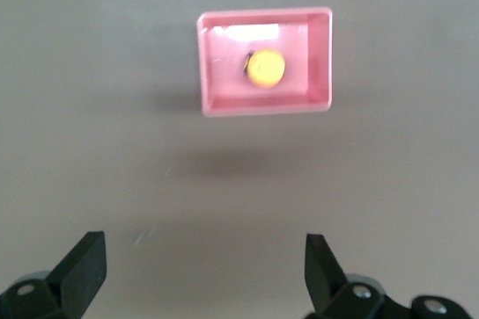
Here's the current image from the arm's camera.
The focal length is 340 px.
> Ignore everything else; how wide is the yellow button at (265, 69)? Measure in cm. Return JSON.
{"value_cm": 4.2}
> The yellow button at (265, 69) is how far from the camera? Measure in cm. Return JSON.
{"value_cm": 35.8}
